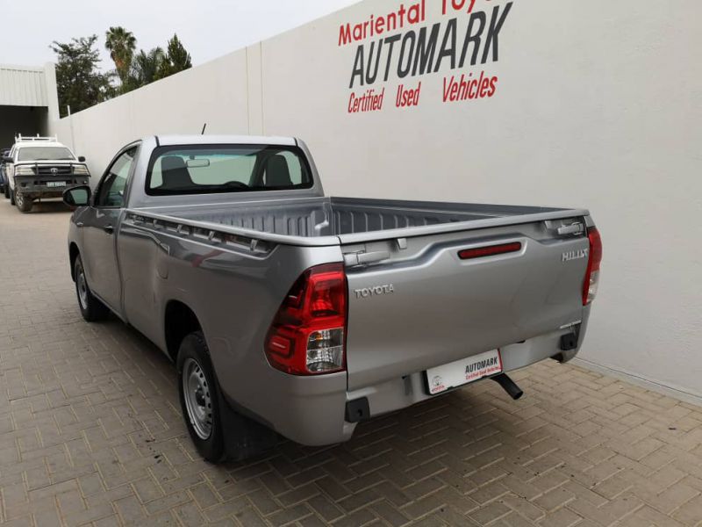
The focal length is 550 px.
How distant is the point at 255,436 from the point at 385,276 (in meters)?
1.27

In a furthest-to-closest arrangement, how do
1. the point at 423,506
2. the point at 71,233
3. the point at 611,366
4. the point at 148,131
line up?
the point at 148,131 → the point at 71,233 → the point at 611,366 → the point at 423,506

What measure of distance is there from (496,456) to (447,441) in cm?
31

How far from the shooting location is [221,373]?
8.92ft

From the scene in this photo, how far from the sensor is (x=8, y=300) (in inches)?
266

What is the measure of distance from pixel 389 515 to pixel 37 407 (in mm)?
2664

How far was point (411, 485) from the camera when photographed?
2971mm

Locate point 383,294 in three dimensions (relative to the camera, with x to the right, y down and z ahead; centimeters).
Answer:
(13, 13, 225)

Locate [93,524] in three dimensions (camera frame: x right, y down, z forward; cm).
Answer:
(-124, 126, 265)

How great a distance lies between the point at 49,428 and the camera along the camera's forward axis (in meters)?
3.59

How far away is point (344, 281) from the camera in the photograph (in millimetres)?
2160

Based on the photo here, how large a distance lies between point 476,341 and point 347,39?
17.5ft

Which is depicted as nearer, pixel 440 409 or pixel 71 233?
pixel 440 409

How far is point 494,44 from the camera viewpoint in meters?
5.02

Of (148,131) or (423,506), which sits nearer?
(423,506)

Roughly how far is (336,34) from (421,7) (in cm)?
172

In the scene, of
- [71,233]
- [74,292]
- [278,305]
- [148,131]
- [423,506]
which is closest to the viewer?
[278,305]

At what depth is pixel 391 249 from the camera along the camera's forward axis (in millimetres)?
2332

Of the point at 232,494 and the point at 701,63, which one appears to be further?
the point at 701,63

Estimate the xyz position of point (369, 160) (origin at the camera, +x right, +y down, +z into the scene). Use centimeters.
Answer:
(23, -127, 676)

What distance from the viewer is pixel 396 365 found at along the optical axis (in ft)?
7.86

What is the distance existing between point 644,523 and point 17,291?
747 cm

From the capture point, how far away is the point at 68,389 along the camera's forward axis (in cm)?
417
